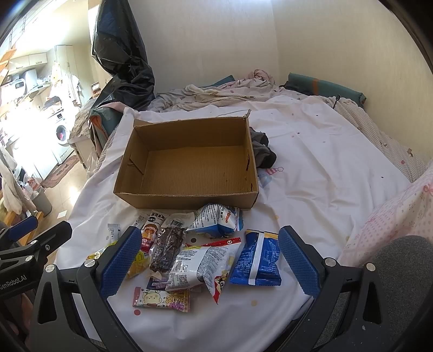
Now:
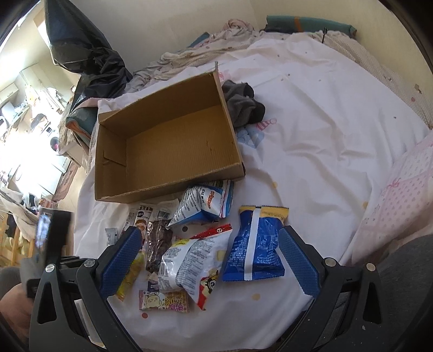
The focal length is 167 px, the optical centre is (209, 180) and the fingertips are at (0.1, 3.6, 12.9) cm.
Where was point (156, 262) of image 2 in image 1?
[162, 262]
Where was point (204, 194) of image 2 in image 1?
[224, 210]
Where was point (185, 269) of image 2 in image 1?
[205, 265]
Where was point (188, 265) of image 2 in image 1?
[207, 262]
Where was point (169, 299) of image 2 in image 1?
[170, 297]
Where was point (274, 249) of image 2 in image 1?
[274, 262]
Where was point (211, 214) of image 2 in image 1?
[226, 228]
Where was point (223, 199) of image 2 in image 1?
[236, 219]
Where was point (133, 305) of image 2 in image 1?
[125, 300]
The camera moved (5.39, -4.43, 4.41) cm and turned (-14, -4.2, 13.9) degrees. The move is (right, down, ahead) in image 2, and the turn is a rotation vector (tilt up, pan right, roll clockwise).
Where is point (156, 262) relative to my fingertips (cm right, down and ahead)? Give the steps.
Match in image 1: (162, 262)
Lens distortion: noticeable, but triangulation still works here
Corrected for the turn = (162, 262) rotated by (14, 4.2, -13.9) degrees = (193, 222)
Disparity in y = 222 - 262 = -40 px
Pixels from centre = 222 - 180 = 42 px
Depth = (focal length * move down - pixels from centre * move ahead) / disparity = (167 * (-4.43) - 42 * 4.41) / (-40) = (-739.81 - 185.22) / (-40) = -925.03 / (-40) = 23.1 cm
Right of the camera ≈ -8.4 cm
Down from the camera ≈ 12.9 cm
Offset = (right, down, depth) - fingertips = (-8.4, 12.9, 23.1) - (0.1, 3.6, 12.9) = (-8.5, 9.3, 10.2) cm
Between the fingers? no
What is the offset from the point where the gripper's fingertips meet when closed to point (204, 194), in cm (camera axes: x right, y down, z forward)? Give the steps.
Match in image 1: (224, 210)
Lens distortion: small
Corrected for the turn = (224, 210) rotated by (14, 4.2, -13.9) degrees = (238, 163)
Disparity in x = 238 - 204 = 34 px
Pixels from centre = 238 - 209 = 29 px
Depth = (focal length * move right - pixels from centre * move ahead) / disparity = (167 * 5.39 - 29 * 4.41) / 34 = (900.13 - 127.89) / 34 = 772.24 / 34 = 22.7 cm
Right of the camera = (x - centre x) * depth / focal length = (204 - 209) * 22.7 / 167 = -0.7 cm
Down from the camera = (y - centre y) * depth / focal length = (194 - 180) * 22.7 / 167 = 1.9 cm
Offset = (right, down, depth) - fingertips = (-0.7, 1.9, 22.7) - (0.1, 3.6, 12.9) = (-0.8, -1.7, 9.8) cm
Between the fingers? no
